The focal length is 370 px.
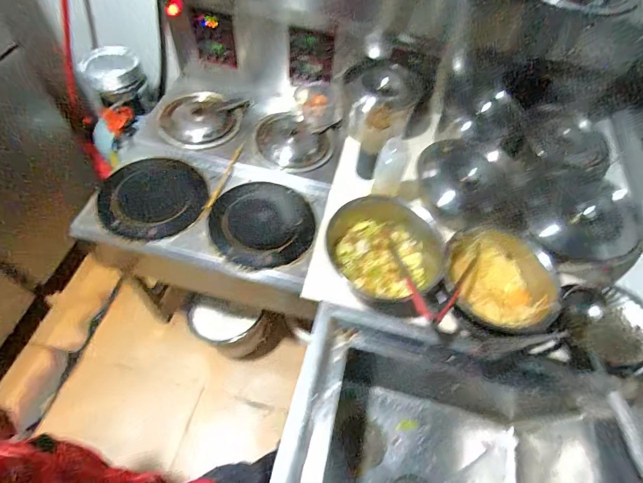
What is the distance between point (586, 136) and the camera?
3.109ft

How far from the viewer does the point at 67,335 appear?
60.79 inches

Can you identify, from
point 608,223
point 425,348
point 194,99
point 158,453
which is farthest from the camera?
point 158,453

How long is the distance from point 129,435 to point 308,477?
1141 millimetres

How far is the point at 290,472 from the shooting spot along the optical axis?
604 mm

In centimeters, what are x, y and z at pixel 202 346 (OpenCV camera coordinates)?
(-48.7, 42.7, 150.6)

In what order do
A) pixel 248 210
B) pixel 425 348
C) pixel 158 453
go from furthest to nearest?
pixel 158 453 > pixel 248 210 > pixel 425 348

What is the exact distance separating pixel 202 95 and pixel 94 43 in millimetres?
482

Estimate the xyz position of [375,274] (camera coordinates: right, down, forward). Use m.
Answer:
(0.118, 0.073, 0.806)

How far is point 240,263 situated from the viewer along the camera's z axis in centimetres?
92.0

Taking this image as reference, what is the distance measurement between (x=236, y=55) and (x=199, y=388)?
1.230 meters

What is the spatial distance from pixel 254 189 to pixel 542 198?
2.480 feet

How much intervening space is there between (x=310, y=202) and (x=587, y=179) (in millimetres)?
703

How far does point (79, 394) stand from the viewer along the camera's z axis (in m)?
1.468

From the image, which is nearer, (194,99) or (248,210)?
(248,210)

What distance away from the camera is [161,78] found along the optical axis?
4.609 feet

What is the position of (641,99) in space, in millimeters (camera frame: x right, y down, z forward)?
(889, -393, 1028)

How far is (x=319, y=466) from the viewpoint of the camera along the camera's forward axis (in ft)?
1.998

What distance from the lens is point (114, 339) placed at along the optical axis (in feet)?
5.017

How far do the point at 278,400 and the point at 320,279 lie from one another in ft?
2.718

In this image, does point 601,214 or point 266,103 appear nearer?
point 601,214

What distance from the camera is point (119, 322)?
1.534 metres

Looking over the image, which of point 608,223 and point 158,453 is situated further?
point 158,453
